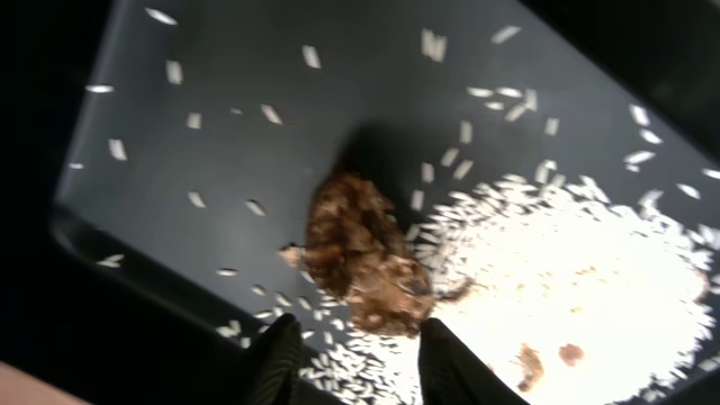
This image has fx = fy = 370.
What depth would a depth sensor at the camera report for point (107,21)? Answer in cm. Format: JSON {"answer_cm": 10.9}
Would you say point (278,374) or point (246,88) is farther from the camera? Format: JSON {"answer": "point (246,88)"}
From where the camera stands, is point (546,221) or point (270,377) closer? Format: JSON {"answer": "point (270,377)"}
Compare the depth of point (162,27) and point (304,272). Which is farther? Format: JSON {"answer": "point (304,272)"}
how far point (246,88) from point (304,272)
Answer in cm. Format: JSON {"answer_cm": 7.0}
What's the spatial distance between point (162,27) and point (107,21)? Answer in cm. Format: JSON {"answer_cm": 1.7}
